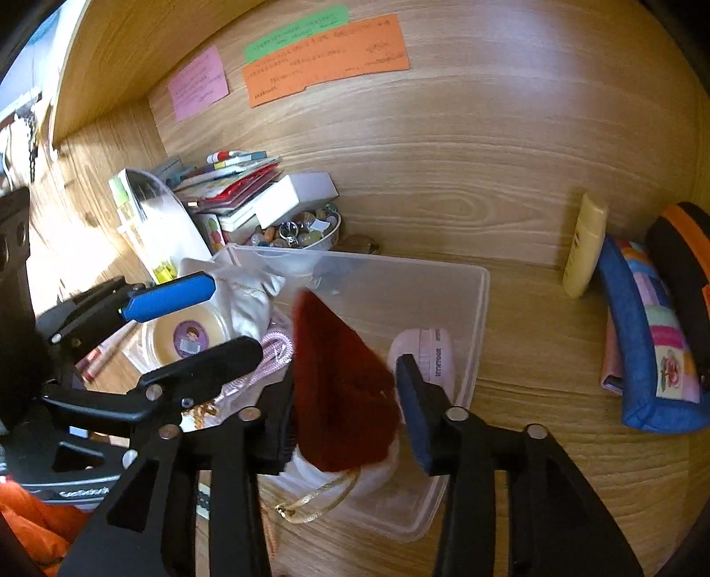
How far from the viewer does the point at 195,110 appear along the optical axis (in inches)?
12.06

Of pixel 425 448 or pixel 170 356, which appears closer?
pixel 425 448

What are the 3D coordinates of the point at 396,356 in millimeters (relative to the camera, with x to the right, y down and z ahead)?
(25, 35, 153)

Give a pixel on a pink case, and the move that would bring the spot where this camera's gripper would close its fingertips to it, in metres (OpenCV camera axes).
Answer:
[433, 356], offset (0.043, -0.004, 0.012)

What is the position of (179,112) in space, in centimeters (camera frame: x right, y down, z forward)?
(-29.1, -30.8, 31.8)

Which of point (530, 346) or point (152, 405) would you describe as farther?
point (530, 346)

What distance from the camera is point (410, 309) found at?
222mm

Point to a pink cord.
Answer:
(275, 351)

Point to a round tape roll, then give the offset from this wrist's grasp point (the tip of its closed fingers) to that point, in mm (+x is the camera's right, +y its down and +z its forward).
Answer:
(186, 333), offset (-113, -11, 31)

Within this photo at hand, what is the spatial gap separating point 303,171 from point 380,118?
12.7cm

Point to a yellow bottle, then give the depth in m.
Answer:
[585, 244], 0.175 m

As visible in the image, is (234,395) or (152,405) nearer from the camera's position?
(152,405)

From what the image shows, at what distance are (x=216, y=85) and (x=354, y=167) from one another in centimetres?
24.5

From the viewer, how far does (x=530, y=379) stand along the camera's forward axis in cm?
17.2

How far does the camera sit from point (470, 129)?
0.682ft

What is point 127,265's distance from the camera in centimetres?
37.6

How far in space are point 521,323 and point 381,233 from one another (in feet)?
0.643

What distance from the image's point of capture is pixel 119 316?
0.112m

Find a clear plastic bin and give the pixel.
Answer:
[482,306]

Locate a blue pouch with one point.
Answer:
(643, 346)

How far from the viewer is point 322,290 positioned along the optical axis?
299 millimetres

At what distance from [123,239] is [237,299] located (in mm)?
364

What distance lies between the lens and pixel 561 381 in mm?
161
